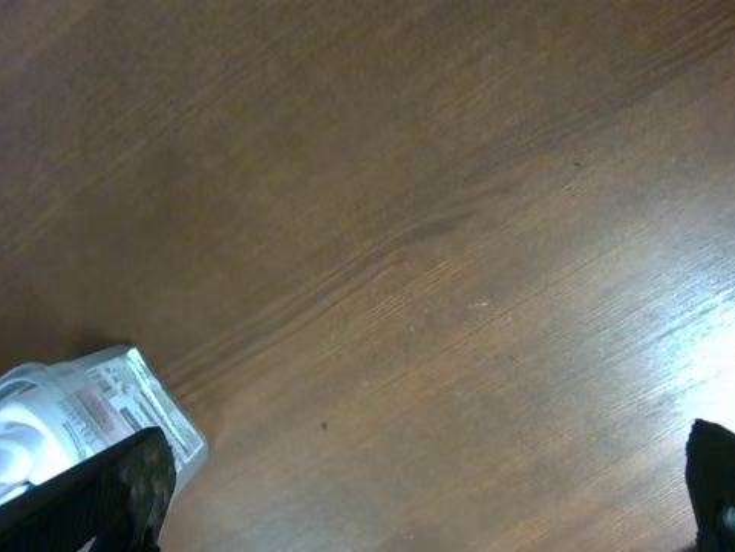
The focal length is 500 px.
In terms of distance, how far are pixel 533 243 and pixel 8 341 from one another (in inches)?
16.35

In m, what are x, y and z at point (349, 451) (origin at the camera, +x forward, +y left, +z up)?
(0.391, 0.013, -0.137)

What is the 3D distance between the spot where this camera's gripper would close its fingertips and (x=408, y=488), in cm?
32.3

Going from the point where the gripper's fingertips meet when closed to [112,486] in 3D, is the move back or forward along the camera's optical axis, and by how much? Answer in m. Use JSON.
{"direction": "back", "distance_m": 0.020}

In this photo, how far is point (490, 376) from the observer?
0.367 meters

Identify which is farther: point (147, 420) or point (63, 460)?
point (147, 420)

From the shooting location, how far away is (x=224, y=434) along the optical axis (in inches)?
15.86

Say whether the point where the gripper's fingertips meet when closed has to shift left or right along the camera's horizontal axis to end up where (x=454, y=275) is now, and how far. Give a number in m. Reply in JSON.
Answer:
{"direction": "right", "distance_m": 0.056}

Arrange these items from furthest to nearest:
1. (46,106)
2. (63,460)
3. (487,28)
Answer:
(46,106) → (487,28) → (63,460)

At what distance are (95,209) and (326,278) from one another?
18.3 centimetres

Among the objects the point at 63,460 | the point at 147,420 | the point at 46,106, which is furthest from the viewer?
the point at 46,106

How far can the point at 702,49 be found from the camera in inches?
12.42

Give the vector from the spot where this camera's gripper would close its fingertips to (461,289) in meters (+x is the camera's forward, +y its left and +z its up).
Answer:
(0.266, -0.062, 0.025)

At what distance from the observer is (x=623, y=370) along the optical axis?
0.352 m

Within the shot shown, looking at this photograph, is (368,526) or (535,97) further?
(368,526)

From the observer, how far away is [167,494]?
9.0 centimetres

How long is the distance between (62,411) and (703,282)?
428 mm

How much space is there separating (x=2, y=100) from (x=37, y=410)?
238mm

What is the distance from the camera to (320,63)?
35.3 centimetres

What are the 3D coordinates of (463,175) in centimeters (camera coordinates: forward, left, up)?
(34.9, -6.9, 7.1)

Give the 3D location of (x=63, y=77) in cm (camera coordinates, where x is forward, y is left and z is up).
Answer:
(38.1, 22.1, 14.5)

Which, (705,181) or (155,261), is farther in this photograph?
(155,261)

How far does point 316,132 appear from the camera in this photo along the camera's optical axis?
36.0 centimetres

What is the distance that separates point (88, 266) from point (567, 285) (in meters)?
0.362

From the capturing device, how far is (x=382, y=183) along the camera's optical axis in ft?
1.174

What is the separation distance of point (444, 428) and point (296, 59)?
0.958 ft

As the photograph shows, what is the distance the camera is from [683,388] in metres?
0.348
